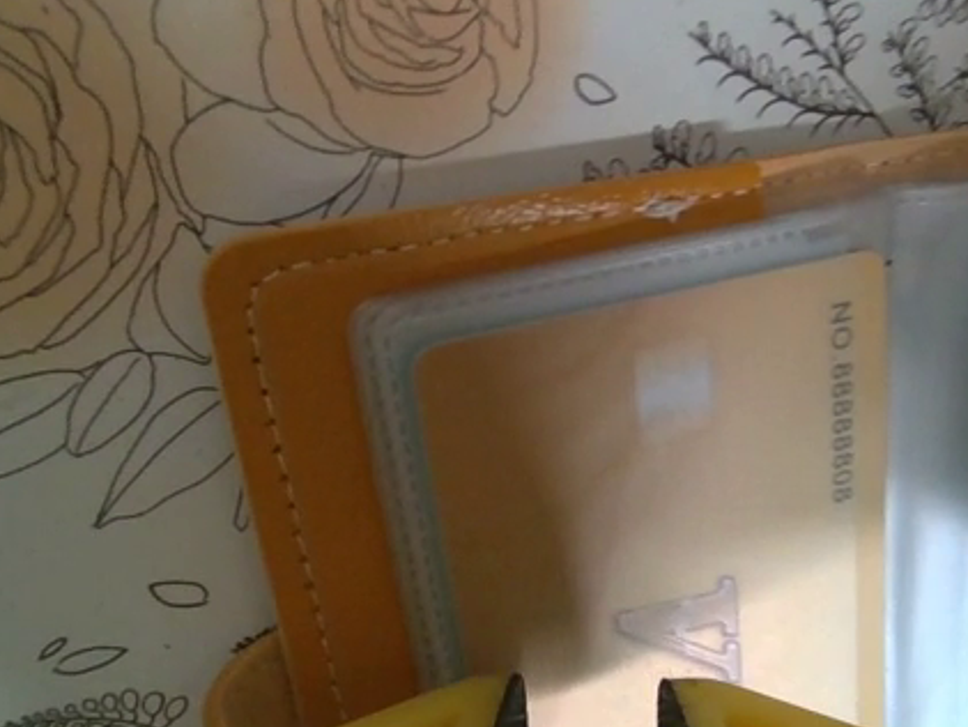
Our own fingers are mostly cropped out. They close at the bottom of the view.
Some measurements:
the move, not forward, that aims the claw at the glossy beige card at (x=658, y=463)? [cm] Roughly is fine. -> The move is 1 cm to the right and 2 cm up.
